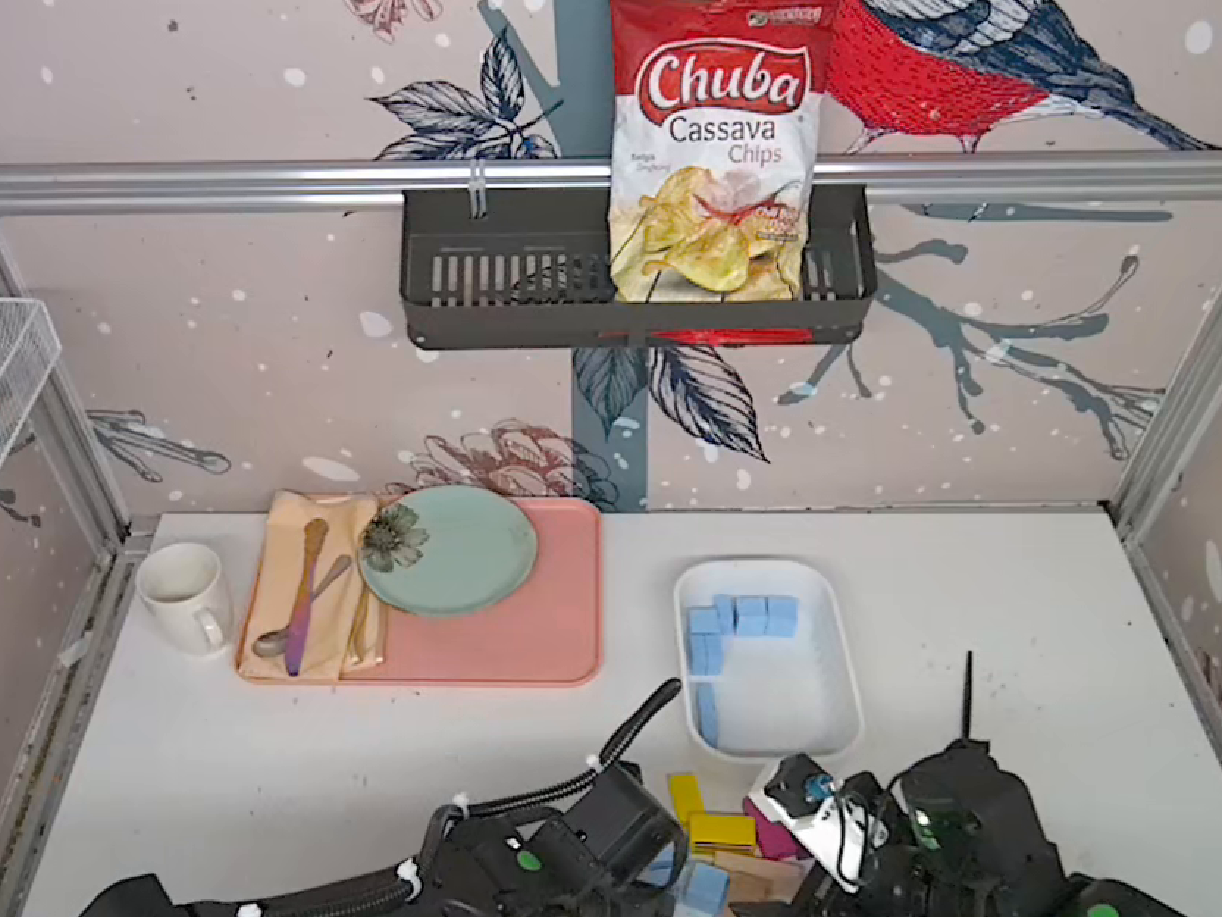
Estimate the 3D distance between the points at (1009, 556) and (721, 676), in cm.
38.5
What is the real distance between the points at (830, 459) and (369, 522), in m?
0.528
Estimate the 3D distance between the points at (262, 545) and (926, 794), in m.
0.810
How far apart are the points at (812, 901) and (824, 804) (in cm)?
6.9
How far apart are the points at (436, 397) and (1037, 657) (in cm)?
68.5
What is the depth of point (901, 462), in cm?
121.5
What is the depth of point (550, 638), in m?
1.107
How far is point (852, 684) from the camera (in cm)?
99.9
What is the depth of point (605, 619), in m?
1.127
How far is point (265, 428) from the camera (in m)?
1.169
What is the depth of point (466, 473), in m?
1.226
